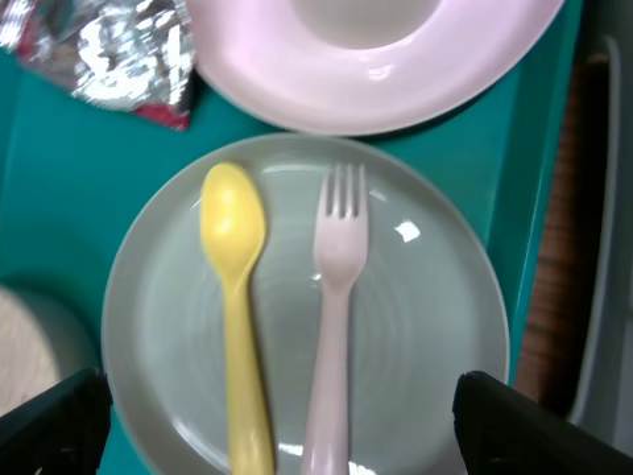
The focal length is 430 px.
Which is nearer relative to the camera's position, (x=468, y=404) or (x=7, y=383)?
(x=468, y=404)

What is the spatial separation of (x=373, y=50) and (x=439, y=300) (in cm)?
12.3

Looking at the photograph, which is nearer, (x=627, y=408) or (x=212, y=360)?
(x=627, y=408)

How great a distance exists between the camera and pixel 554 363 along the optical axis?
199mm

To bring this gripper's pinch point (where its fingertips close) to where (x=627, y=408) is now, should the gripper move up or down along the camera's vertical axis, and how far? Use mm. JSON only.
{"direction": "down", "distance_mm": 21}

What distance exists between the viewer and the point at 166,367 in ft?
0.721

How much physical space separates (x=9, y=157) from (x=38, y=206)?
0.122 feet

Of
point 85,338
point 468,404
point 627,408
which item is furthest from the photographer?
point 85,338

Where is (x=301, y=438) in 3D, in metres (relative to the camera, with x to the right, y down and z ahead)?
(-0.008, 0.099, 0.211)

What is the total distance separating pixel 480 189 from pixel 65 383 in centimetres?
18.5

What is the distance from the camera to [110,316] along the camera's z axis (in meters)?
0.210

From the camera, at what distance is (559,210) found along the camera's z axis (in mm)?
199

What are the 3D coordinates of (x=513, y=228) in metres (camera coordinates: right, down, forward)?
(0.086, -0.004, 0.195)

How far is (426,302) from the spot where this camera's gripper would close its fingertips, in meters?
0.122

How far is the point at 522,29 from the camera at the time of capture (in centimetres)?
18.9

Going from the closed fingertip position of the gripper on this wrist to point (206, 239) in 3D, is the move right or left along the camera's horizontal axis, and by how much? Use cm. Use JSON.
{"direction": "left", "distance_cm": 4.5}

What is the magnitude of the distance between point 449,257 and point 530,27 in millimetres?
103

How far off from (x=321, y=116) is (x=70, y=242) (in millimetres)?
160

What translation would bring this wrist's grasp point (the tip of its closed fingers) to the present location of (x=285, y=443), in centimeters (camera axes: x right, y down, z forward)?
(-0.8, 6.9, 11.8)

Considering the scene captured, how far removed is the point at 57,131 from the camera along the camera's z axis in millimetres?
238

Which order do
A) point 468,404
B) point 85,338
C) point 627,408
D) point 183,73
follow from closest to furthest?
point 468,404 → point 627,408 → point 183,73 → point 85,338

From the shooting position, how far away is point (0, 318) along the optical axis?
22.4 cm

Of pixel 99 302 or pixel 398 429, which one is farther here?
pixel 99 302

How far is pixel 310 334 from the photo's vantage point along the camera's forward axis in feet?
0.697

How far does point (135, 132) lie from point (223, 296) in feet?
0.344

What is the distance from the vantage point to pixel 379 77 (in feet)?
0.686

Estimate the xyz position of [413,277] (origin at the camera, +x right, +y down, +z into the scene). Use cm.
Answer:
(4.4, 1.9, 20.3)
